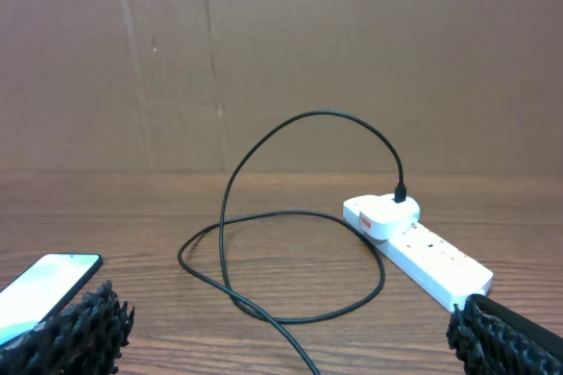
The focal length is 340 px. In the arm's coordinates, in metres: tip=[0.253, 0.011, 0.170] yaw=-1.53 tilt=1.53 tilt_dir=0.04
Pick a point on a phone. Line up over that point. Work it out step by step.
Phone: at (33, 298)
Going straight down, the gripper lands: below the picture
Gap right in the picture ≈ -0.276 m
Gap up in the picture ≈ 0.182 m
Picture right, in the arm's axes = (cos(yaw), sin(yaw)) = (cos(-1.53), sin(-1.53)) = (0.041, -0.999)
Picture up, in the arm's axes = (-sin(yaw), cos(yaw)) = (0.999, 0.041)
Move = gap right × picture right + gap up × picture up = -0.276 × (0.041, -0.999) + 0.182 × (0.999, 0.041) = (0.171, 0.283) m
New position = tip + move = (0.253, 0.011) + (0.171, 0.283) = (0.424, 0.294) m
Distance to move = √(0.171² + 0.283²) = 0.331 m
Lined up before moving (within 0.02 m)? 0.331 ≥ 0.02, so no
